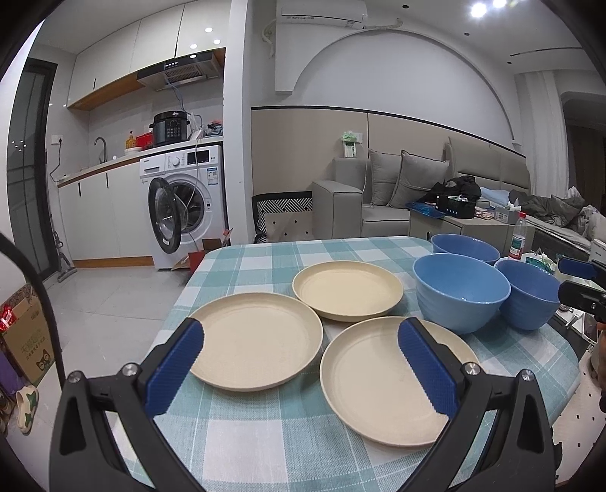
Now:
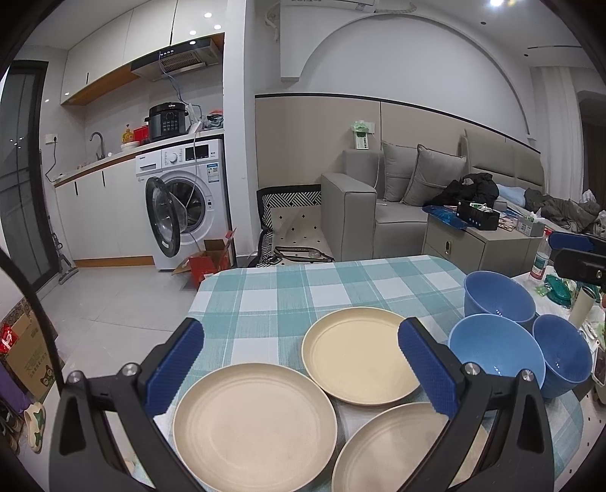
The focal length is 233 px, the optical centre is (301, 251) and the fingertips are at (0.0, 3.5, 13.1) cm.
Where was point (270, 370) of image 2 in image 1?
[264, 298]
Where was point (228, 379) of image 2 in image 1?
[229, 306]
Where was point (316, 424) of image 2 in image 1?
[305, 335]
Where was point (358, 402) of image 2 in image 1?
[341, 315]
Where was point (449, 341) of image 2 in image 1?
[417, 276]
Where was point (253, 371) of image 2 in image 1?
[251, 299]
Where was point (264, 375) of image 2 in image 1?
[259, 302]
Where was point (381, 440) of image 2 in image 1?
[363, 344]
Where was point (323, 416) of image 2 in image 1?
[311, 328]
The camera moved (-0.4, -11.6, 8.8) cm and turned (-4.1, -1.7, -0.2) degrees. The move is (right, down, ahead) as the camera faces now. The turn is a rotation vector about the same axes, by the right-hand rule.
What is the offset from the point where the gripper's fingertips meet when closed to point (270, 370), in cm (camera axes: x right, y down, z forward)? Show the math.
Match in image 1: (264, 298)
Lens distortion: too large to triangulate
Estimated depth ≈ 29.1 cm
Right of the camera ≈ -4.3 cm
Down from the camera ≈ 16.5 cm
Offset = (right, down, depth) - fingertips = (-4.3, 16.5, 29.1) - (0.0, 3.5, 13.1) = (-4.3, 13.0, 16.0) cm
Is that point where the fingertips would close? no
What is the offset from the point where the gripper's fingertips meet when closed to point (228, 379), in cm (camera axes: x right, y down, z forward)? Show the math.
Match in image 1: (229, 306)
Lens distortion: too large to triangulate
Estimated depth ≈ 28.0 cm
Right of the camera ≈ -10.2 cm
Down from the camera ≈ 17.9 cm
Offset = (right, down, depth) - fingertips = (-10.2, 17.9, 28.0) - (0.0, 3.5, 13.1) = (-10.2, 14.4, 14.9) cm
Is that point where the fingertips would close? no
